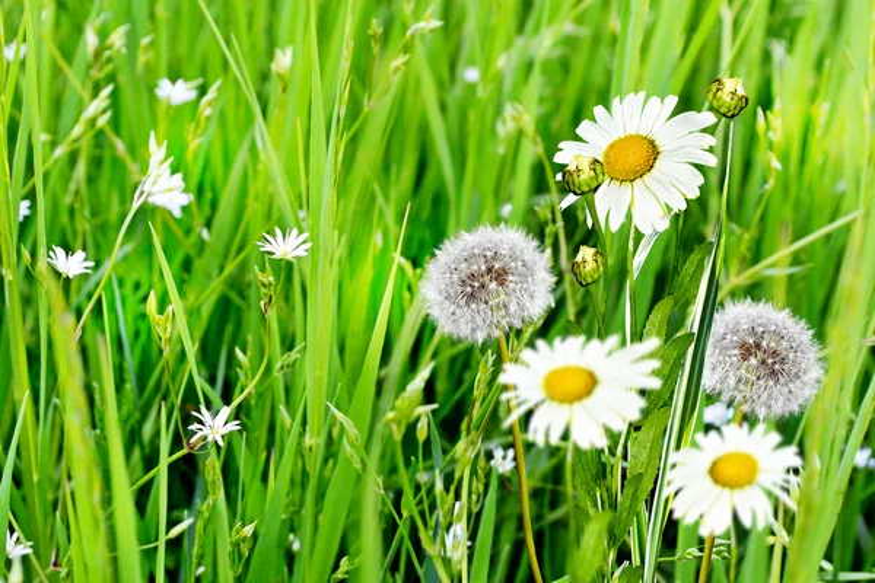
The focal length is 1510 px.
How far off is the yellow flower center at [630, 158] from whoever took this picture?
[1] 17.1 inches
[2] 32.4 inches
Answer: [1]
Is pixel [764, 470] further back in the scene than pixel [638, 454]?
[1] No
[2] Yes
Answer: [1]
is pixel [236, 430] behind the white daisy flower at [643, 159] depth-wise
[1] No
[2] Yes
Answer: [2]
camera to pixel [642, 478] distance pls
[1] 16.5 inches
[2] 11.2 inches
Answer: [1]
